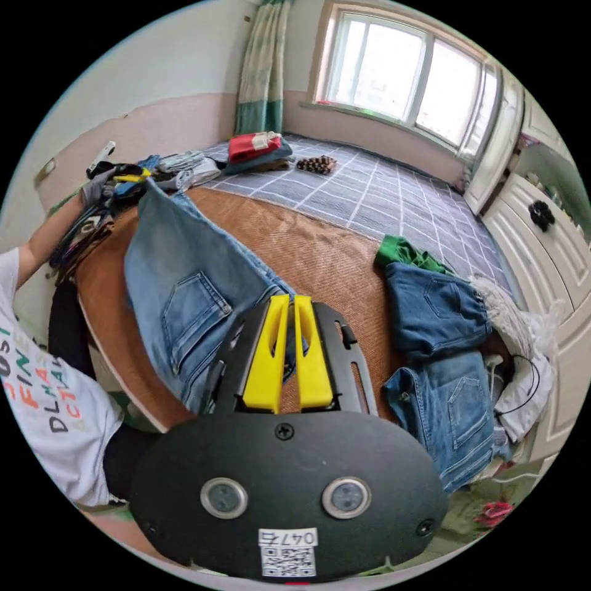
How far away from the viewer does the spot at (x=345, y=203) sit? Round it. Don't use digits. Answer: Sixty-eight centimetres.
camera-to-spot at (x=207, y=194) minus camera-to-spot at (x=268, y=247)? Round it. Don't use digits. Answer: Fourteen centimetres.
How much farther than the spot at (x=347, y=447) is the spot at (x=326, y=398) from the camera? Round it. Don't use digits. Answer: Two centimetres.
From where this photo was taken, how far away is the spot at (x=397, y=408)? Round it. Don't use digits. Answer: Twenty-seven centimetres.
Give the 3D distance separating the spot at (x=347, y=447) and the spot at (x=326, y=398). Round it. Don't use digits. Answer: Two centimetres.
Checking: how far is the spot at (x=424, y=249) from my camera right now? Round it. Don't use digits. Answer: Fifty-seven centimetres.
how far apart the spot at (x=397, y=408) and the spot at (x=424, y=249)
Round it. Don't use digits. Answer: Sixty centimetres.
